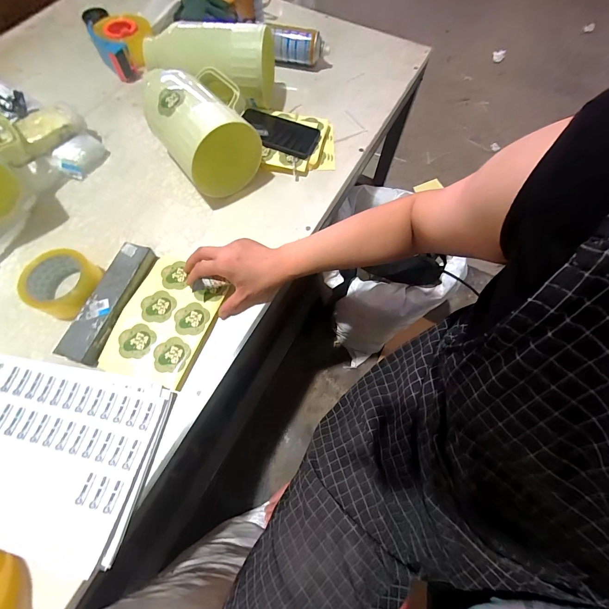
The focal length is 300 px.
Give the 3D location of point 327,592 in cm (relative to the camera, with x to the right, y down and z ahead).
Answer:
(2.8, 34.2, 35.9)

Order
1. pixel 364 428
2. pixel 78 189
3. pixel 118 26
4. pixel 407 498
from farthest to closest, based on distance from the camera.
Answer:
pixel 118 26
pixel 78 189
pixel 364 428
pixel 407 498

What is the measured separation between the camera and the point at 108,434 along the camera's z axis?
0.405m

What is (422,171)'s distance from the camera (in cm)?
149.7

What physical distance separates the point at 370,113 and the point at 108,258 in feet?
2.195

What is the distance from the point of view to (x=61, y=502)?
37.2cm

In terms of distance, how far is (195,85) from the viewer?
565 mm

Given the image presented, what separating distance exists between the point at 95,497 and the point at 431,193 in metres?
0.571

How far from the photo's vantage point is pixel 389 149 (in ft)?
3.385

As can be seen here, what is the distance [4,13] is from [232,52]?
864mm

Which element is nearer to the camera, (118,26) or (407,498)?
(407,498)

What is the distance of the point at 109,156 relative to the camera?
0.634 metres

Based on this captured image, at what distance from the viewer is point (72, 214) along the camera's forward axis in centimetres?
57.5

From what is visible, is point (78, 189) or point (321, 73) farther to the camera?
point (321, 73)

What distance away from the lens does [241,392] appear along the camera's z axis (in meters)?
0.921

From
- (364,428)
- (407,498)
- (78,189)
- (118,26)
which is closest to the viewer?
(407,498)

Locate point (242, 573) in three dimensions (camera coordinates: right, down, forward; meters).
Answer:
(-0.089, 0.384, 0.431)

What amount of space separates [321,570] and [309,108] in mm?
858

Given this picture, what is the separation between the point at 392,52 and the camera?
77.5cm

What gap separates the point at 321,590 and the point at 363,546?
0.221ft

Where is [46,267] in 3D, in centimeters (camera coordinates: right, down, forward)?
(-42.1, -6.1, 49.2)

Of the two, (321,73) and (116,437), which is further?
(321,73)

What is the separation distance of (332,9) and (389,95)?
132.8cm
